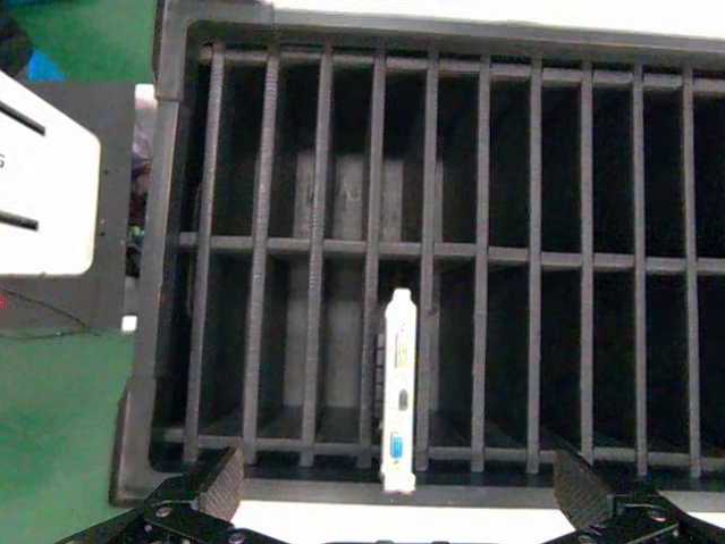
Camera distance of the point at x=114, y=334? Roughly is fine.

121 cm.

In the actual world, the point at x=409, y=362 is how far from the point at x=114, y=334? Roughly is fine.

117 cm.

Range to the point at x=532, y=187? Roughly is fine.

33 cm.

